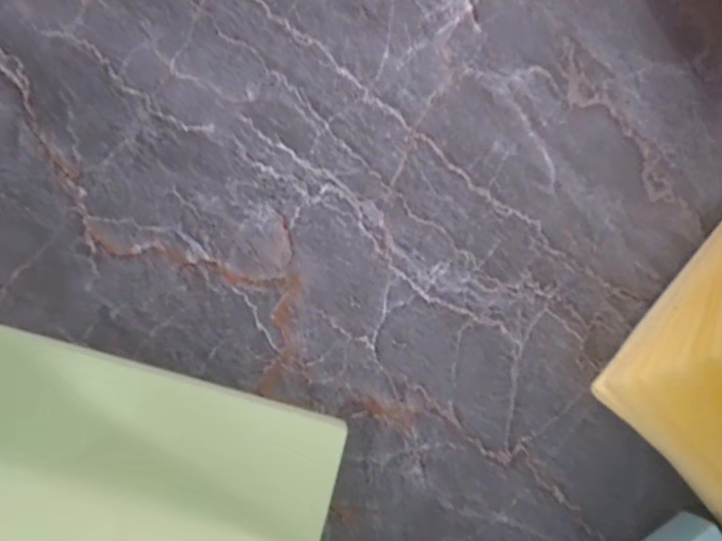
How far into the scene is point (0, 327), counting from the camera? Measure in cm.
12.4 cm
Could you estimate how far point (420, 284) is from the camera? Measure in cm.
14.3 cm
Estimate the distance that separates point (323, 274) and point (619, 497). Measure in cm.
7.5 cm
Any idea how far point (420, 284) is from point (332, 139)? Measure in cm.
3.3 cm
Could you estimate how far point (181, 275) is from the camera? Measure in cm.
13.6 cm
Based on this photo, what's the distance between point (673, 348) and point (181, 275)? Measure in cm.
9.3 cm
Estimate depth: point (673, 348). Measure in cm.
12.7 cm
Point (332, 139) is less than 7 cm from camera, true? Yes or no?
no
